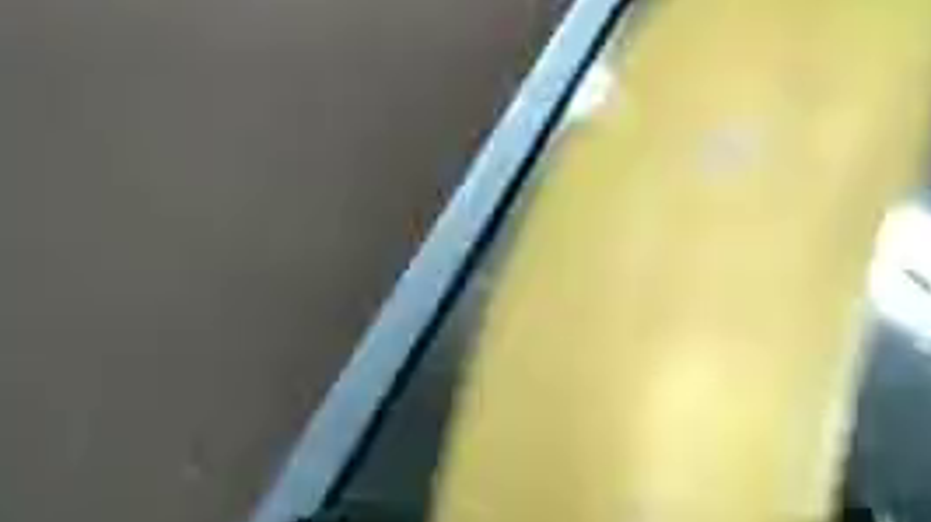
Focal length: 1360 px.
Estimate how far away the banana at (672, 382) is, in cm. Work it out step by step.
Real span ≈ 3.9 cm
Edges: (482, 341), (848, 420)
Span in the image = √((848 - 482)² + (420 - 341)²) = 374 px
Distance = focal length · real span / span in the image = 1360 · 3.9 / 374 = 14.2 cm
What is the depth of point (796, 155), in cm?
13.9
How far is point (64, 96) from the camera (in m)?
0.192
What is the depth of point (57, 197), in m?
0.190
